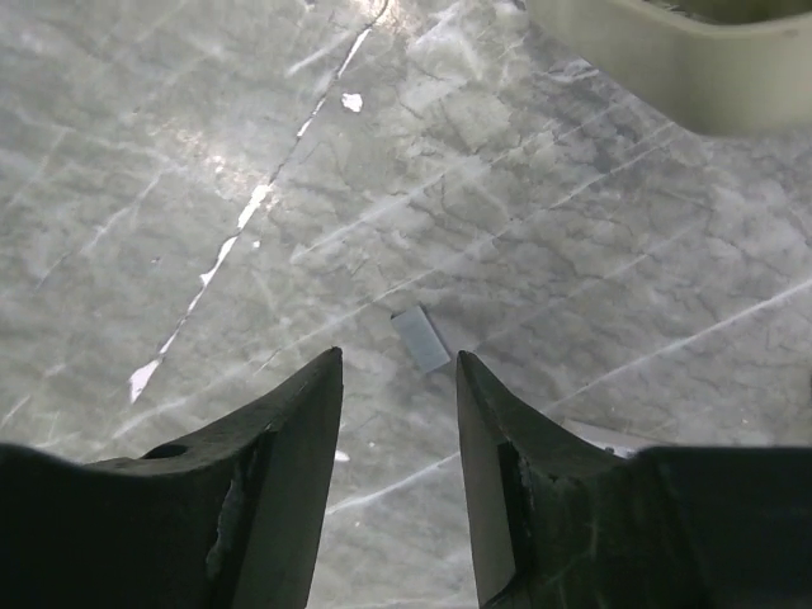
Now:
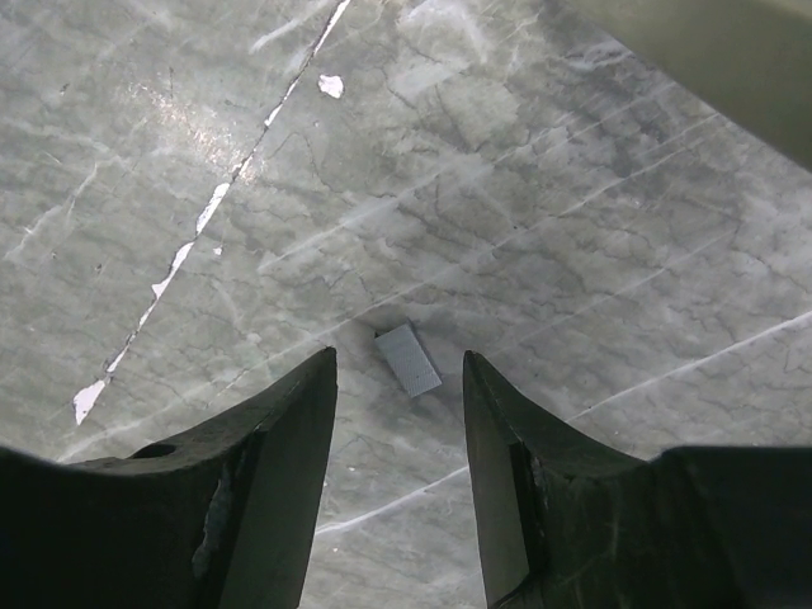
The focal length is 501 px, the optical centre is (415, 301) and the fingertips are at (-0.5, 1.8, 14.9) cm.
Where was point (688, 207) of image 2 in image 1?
[664, 198]
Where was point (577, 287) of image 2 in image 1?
[569, 272]
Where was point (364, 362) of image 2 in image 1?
[383, 343]
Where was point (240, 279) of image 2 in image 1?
[275, 269]
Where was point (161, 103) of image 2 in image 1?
[213, 120]
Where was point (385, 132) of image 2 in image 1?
[397, 139]
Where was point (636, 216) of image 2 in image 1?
[618, 207]
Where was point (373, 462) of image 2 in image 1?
[391, 438]
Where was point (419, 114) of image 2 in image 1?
[426, 124]
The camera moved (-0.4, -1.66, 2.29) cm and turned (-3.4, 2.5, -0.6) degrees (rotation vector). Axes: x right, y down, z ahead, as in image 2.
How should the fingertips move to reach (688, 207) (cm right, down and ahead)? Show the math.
Same point in image 1: (664, 198)
Lens distortion: small
With the camera's turn undone = (664, 198) rotated by (3.4, -2.5, 0.6) degrees = (642, 172)
Shift in x = 642 - 688 = -46 px
Pixels from centre = 642 - 415 = 227 px
Depth = (focal length * move right - pixels from centre * move ahead) / shift = (501 * (-0.4) - 227 * 2.29) / (-46) = (-200.4 - 519.83) / (-46) = -720.23 / (-46) = 15.7 cm
Right of the camera = (x - centre x) * depth / focal length = (688 - 415) * 15.7 / 501 = 8.6 cm
Down from the camera = (y - centre y) * depth / focal length = (207 - 301) * 15.7 / 501 = -2.9 cm
From the fingertips = (right, down, depth) - fingertips = (8.6, -2.9, 15.7) - (-0.5, 1.8, 14.9) = (9.1, -4.7, 0.8) cm
Is that point where the fingertips would close? no
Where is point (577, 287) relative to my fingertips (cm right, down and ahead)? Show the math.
Same point in image 1: (569, 272)
Lens distortion: small
With the camera's turn undone = (569, 272) rotated by (3.4, -2.5, 0.6) degrees = (547, 244)
Shift in y = 244 - 287 = -43 px
Pixels from centre = 244 - 301 = -57 px
Depth = (focal length * move down - pixels from centre * move ahead) / shift = (501 * (-1.66) - (-57) * 2.29) / (-43) = (-831.66 - (-130.53)) / (-43) = -701.13 / (-43) = 16.3 cm
Right of the camera = (x - centre x) * depth / focal length = (577 - 415) * 16.3 / 501 = 5.3 cm
Down from the camera = (y - centre y) * depth / focal length = (287 - 301) * 16.3 / 501 = -0.5 cm
From the fingertips = (right, down, depth) - fingertips = (5.3, -0.5, 16.3) - (-0.5, 1.8, 14.9) = (5.8, -2.3, 1.4) cm
Is that point where the fingertips would close? no
